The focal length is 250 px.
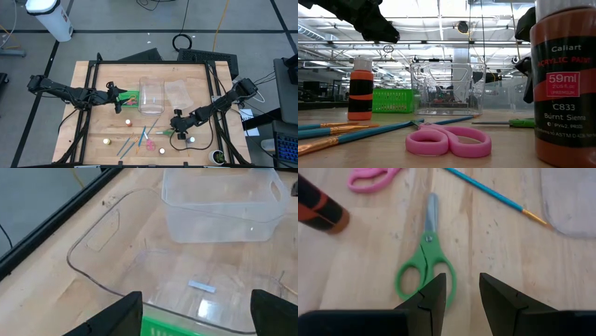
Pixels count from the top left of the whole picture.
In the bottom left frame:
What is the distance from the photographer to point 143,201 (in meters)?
0.536

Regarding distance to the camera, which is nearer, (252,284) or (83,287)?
(252,284)

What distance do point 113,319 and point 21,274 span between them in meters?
0.387

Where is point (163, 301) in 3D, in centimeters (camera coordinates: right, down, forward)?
(2.0, 6.8, 34.1)

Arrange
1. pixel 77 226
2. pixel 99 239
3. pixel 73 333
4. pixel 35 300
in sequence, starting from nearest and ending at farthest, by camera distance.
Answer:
1. pixel 73 333
2. pixel 99 239
3. pixel 35 300
4. pixel 77 226

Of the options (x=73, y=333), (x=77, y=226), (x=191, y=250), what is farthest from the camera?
(x=77, y=226)

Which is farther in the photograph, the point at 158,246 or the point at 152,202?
the point at 152,202

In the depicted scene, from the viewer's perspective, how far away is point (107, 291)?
364 mm

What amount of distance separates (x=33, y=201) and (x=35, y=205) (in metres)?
0.113

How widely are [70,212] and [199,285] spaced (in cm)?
31.8

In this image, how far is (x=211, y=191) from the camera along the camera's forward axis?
0.529 metres

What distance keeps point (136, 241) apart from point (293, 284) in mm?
262

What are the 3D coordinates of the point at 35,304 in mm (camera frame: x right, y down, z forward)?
(-161, 75, 365)

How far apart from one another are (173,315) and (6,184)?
292.9 centimetres

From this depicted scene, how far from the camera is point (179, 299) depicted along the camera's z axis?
0.339 m

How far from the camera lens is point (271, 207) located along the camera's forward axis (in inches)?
13.65

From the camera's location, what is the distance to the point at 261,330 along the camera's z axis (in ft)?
0.300

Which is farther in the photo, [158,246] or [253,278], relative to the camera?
[158,246]

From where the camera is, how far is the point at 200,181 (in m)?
0.535

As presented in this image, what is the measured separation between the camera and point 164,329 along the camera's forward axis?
0.250 m

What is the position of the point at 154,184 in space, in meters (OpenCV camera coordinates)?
(0.014, -0.160, 0.584)

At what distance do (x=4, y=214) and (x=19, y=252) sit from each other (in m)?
2.123

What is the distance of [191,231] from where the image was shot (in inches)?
15.68
